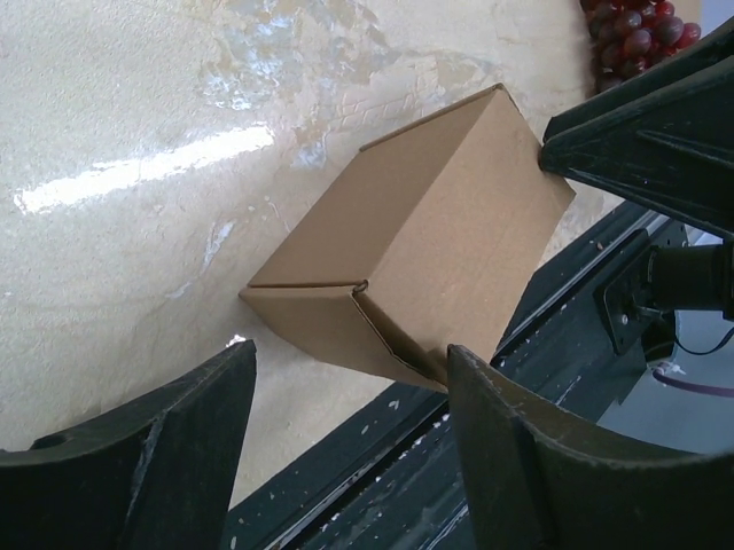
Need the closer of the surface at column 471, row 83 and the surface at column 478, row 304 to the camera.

the surface at column 478, row 304

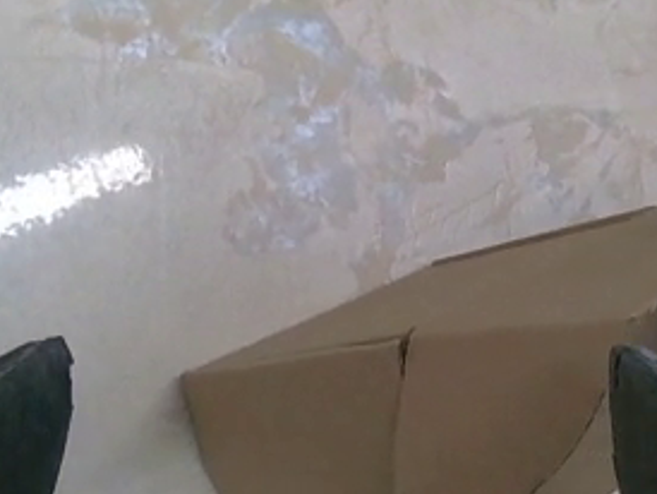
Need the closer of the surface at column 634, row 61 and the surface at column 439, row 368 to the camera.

the surface at column 439, row 368

